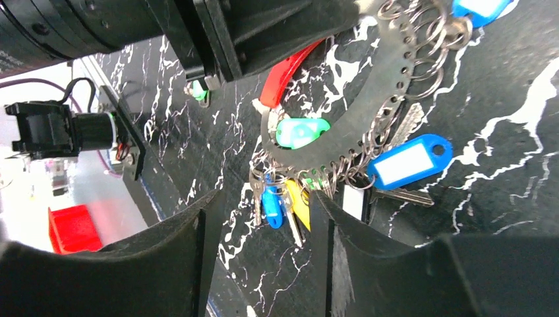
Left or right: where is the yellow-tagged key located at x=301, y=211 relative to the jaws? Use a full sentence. Horizontally, the yellow-tagged key located at x=301, y=211 is offset from the gripper to the right.
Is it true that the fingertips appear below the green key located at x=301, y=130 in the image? Yes.
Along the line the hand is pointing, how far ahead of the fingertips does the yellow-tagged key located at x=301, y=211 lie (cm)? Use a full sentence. Depth-wise, along the approach, the yellow-tagged key located at x=301, y=211 lies in front of the fingers by 2.9 centimetres.
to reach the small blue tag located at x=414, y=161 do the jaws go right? yes
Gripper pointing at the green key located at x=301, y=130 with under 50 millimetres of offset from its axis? yes
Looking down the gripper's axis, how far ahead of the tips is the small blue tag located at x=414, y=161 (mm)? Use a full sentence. Only counting the approach direction, the small blue tag located at x=414, y=161 is forward of the fingertip plane by 18 millimetres.
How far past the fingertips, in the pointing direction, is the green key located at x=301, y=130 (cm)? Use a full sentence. Measured along the approach axis, the fingertips are short of the green key located at x=301, y=130 by 6.7 centimetres.
